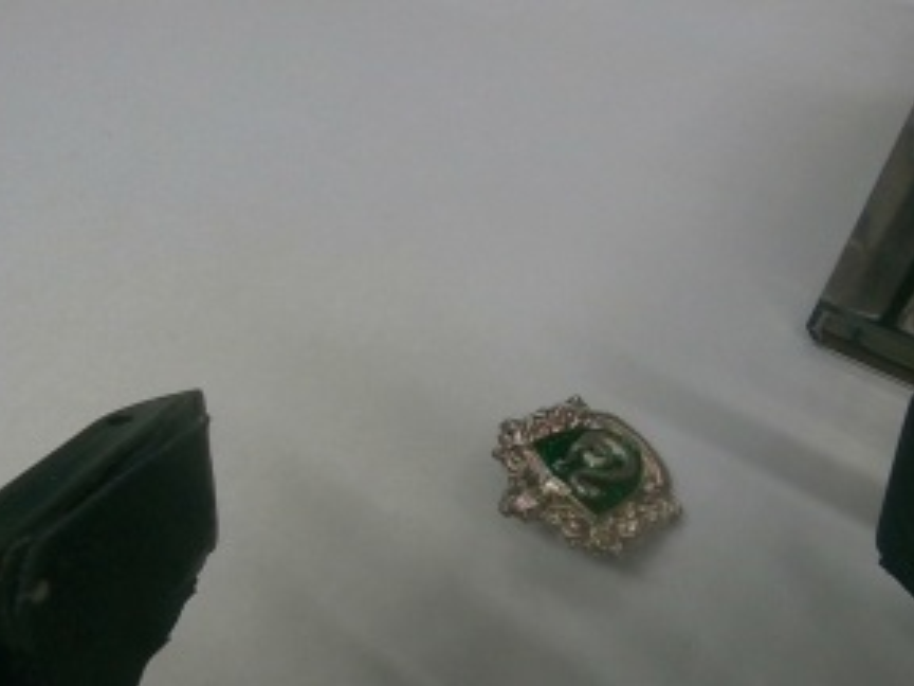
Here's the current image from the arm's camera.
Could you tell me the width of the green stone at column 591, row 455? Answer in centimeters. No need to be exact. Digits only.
2
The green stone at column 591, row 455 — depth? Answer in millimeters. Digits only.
138
